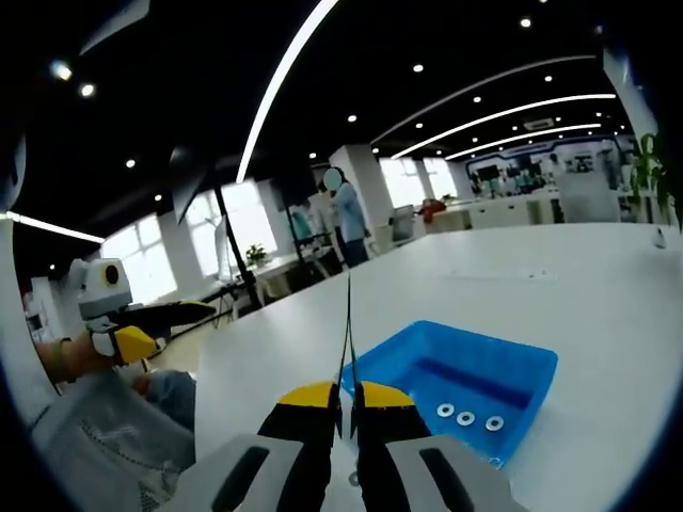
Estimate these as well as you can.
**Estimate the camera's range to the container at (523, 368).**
~13.3 centimetres

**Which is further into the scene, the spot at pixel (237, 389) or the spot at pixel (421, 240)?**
the spot at pixel (421, 240)

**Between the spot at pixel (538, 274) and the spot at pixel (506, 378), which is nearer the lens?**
the spot at pixel (506, 378)

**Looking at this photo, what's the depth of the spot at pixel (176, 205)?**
~84.3 centimetres

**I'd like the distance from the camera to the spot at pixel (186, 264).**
~363.9 centimetres

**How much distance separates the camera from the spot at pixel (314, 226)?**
~183.3 centimetres

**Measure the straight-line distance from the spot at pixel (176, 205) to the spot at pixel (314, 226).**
~114.5 centimetres

